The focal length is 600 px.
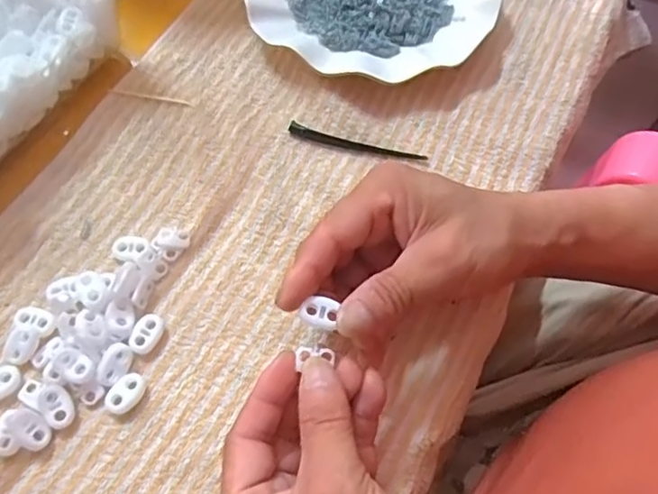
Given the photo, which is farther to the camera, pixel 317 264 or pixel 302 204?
pixel 302 204

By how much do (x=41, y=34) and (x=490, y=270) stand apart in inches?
11.98

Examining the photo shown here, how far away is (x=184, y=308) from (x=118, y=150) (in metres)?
0.12

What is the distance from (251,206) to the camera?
36.5 cm

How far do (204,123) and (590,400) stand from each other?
0.911ft

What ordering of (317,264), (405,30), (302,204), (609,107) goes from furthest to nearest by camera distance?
1. (609,107)
2. (405,30)
3. (302,204)
4. (317,264)

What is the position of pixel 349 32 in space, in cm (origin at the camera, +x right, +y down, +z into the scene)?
(1.4, -14.9, 41.4)

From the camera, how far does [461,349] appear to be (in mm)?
336

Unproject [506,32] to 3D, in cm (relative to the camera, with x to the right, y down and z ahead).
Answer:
(12.4, -15.0, 41.8)

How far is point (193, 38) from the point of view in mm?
421

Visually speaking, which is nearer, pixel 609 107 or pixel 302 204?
pixel 302 204

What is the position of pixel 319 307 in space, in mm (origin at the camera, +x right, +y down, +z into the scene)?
(-5, 29, 285)

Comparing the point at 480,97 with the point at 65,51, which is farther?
the point at 480,97

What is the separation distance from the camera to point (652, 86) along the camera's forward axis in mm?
1228

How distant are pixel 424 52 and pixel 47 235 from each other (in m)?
0.27

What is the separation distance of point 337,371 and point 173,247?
0.434 ft

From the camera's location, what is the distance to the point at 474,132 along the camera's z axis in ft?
1.30

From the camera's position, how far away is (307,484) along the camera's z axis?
23.5cm

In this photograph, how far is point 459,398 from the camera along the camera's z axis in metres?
0.33

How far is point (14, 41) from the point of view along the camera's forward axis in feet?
1.21

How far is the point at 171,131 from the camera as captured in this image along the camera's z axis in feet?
1.27

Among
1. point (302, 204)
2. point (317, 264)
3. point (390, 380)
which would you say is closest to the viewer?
point (317, 264)

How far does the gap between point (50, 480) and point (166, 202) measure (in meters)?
0.16
